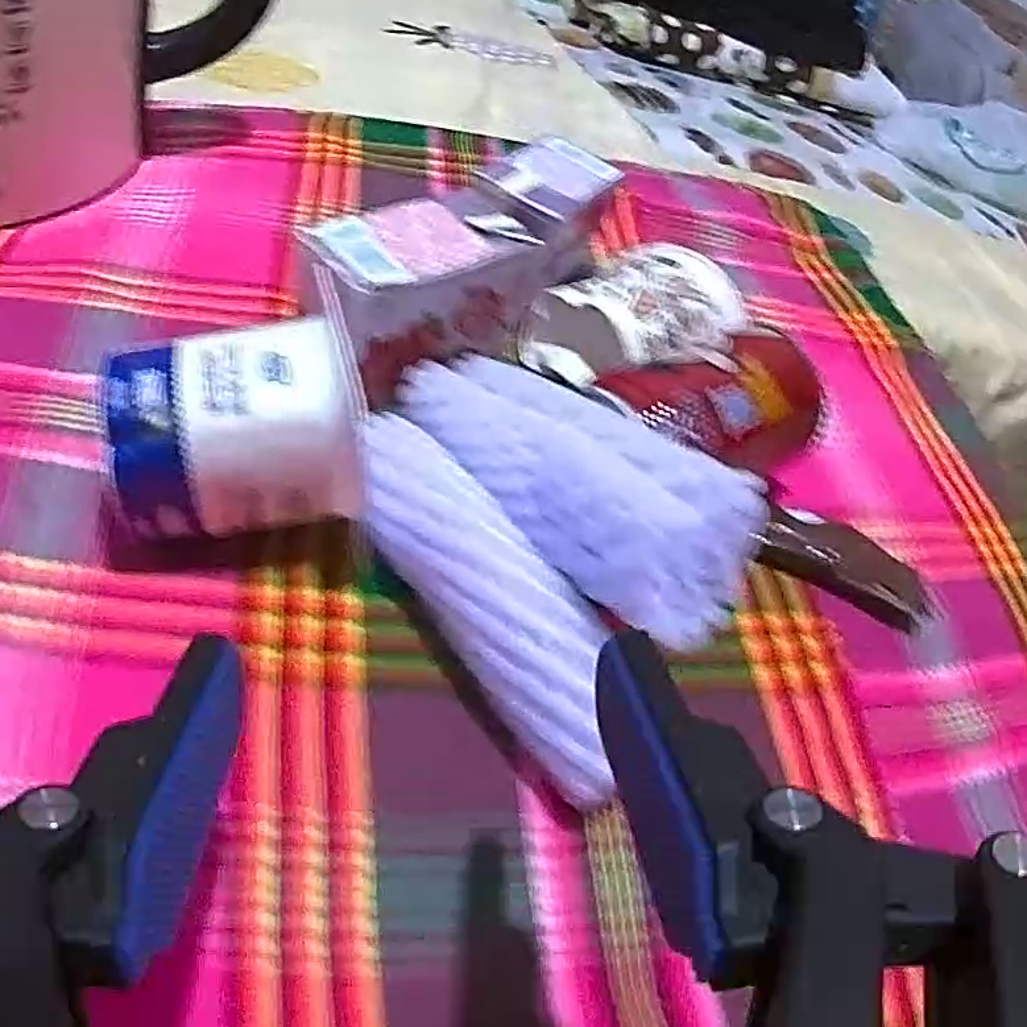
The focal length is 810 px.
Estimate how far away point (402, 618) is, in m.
0.207
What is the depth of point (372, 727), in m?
0.184
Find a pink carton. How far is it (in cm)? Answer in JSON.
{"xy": [415, 280], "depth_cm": 23.1}
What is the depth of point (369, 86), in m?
0.681
